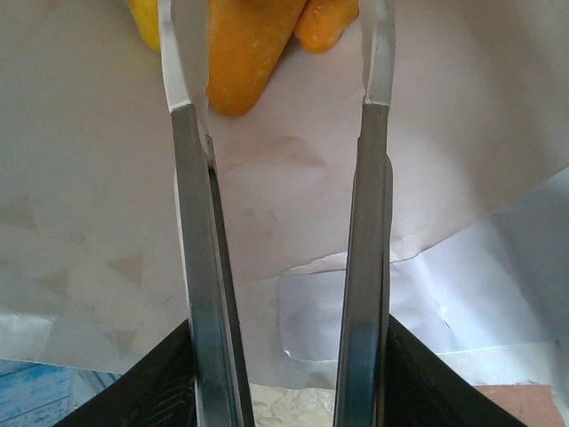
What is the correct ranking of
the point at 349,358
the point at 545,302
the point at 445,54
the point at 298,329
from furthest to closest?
the point at 298,329 → the point at 445,54 → the point at 545,302 → the point at 349,358

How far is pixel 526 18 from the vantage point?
0.162m

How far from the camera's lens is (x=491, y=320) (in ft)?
0.562

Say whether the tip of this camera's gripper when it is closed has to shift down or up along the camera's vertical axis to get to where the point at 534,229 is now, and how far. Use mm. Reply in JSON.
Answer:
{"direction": "up", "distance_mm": 24}

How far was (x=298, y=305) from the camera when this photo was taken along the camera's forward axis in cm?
25.7

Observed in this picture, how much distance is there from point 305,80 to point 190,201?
190 millimetres

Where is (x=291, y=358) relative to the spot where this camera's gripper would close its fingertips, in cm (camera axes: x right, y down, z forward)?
(0.3, 7.8, 16.6)

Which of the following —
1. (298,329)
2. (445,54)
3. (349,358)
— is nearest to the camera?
(349,358)

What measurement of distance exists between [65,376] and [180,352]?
0.650m

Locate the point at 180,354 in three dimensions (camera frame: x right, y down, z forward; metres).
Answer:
(-0.022, 0.030, 0.073)

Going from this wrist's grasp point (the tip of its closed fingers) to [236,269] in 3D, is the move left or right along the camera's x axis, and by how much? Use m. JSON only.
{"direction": "left", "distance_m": 0.044}

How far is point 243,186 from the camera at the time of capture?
295 millimetres

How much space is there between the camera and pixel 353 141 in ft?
0.741

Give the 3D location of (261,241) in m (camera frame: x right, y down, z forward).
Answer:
(-0.018, 0.024, 0.281)

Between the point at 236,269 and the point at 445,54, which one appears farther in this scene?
the point at 236,269

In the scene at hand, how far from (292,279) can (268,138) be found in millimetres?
111

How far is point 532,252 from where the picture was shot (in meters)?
0.161

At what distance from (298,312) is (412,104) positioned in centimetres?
16.1

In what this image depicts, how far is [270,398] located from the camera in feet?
0.905

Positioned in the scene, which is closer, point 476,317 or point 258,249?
point 476,317

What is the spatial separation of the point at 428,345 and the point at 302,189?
12.8cm

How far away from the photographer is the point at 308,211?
0.821ft

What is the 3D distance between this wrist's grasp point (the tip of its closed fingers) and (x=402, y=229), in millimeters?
128

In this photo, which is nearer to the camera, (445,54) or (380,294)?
(380,294)

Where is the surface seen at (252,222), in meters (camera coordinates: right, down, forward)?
(-0.027, 0.009, 0.288)

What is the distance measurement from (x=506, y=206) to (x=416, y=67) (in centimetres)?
9.1

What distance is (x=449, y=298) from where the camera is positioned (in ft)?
0.602
